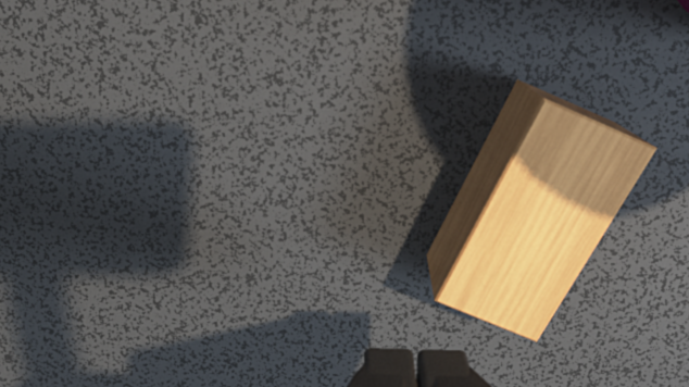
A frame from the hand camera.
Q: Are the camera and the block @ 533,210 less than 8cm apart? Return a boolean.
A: False
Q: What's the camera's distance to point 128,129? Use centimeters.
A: 16.0cm.
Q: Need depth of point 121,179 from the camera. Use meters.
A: 0.164m.
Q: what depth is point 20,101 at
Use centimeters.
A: 15.9cm.
